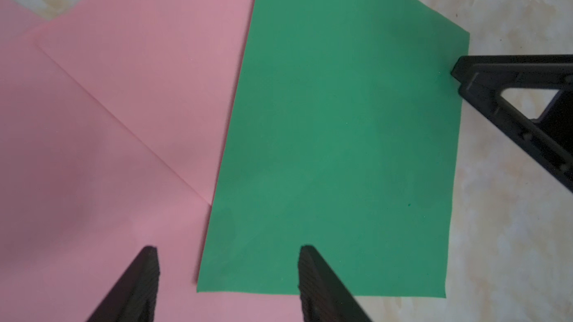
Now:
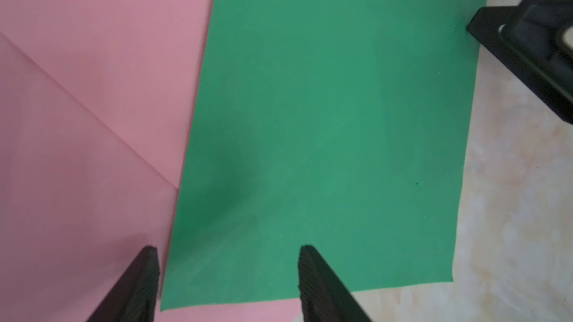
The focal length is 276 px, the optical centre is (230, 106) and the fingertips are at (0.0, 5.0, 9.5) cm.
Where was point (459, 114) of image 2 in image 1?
[446, 144]
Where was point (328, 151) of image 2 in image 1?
[329, 174]
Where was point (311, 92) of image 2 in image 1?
[314, 126]
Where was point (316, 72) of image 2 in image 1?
[318, 111]
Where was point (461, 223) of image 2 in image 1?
[453, 237]
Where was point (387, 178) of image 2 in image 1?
[381, 197]
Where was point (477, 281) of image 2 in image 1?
[474, 289]
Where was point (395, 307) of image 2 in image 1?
[396, 311]
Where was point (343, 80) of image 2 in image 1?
[340, 116]
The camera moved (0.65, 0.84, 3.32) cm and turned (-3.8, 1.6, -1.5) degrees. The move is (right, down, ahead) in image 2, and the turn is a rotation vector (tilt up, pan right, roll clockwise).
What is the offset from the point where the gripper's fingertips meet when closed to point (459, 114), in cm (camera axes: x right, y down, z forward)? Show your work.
Same point in image 1: (446, 144)
Lens distortion: small
Corrected for the turn = (446, 144) rotated by (3.8, -1.6, 1.5) degrees = (432, 130)
Shift in x = 432 − 459 = -27 px
Pixels from centre = 432 − 230 = 202 px
Depth = (focal length × move right − pixels from centre × move ahead) / shift = (276 × 0.65 − 202 × 3.32) / (-27) = (179.4 − 670.64) / (-27) = -491.24 / (-27) = 18.2 cm
Right of the camera = (x − centre x) × depth / focal length = (459 − 230) × 18.2 / 276 = 15.1 cm
Down from the camera = (y − centre y) × depth / focal length = (114 − 106) × 18.2 / 276 = 0.5 cm
From the fingertips = (right, down, depth) − fingertips = (15.1, 0.5, 18.2) − (0.0, 5.0, 9.5) = (15.1, -4.5, 8.7) cm
Would closing now pinch that exact spot? no
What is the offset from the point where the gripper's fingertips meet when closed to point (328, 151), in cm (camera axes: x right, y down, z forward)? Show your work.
Same point in image 1: (329, 174)
Lens distortion: small, but non-square pixels can throw off triangulation
Depth ≈ 13.1 cm
Right of the camera = (x − centre x) × depth / focal length = (328 − 230) × 13.1 / 276 = 4.7 cm
Down from the camera = (y − centre y) × depth / focal length = (151 − 106) × 13.1 / 276 = 2.1 cm
From the fingertips = (right, down, depth) − fingertips = (4.7, 2.1, 13.1) − (0.0, 5.0, 9.5) = (4.7, -2.9, 3.6) cm
Would closing now pinch that exact spot? no
